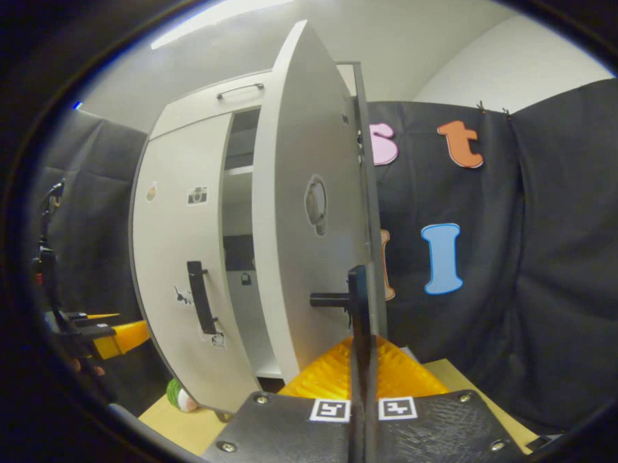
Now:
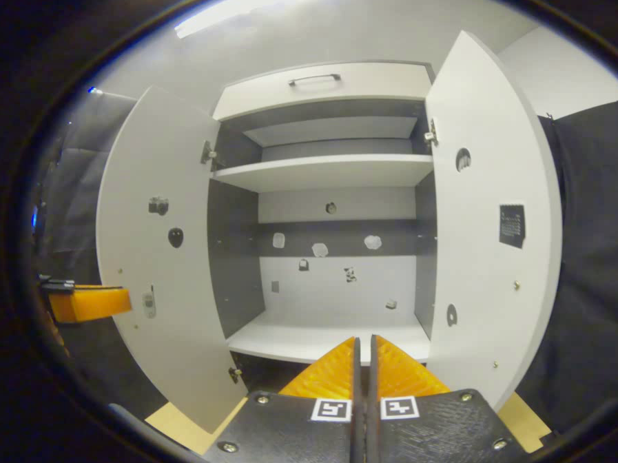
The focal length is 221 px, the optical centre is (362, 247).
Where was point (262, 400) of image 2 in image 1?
on the gripper
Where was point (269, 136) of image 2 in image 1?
hidden
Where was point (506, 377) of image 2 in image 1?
hidden
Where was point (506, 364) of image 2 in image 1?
hidden
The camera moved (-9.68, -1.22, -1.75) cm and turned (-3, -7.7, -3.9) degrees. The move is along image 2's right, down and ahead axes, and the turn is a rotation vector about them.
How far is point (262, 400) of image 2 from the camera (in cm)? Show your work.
In image 1: it moves with the camera, so can't triangulate
Depth by eye ≈ 5.9 cm
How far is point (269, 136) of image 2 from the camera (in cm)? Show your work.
In image 1: hidden, so can't triangulate
Depth by eye ≈ 52.6 cm
